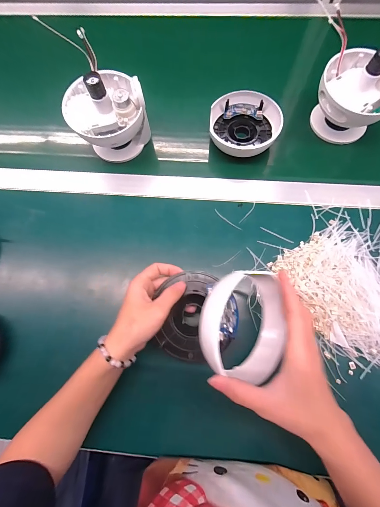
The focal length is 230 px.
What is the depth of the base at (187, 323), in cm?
27.5
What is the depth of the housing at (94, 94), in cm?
35.8
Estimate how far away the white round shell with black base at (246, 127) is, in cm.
39.0
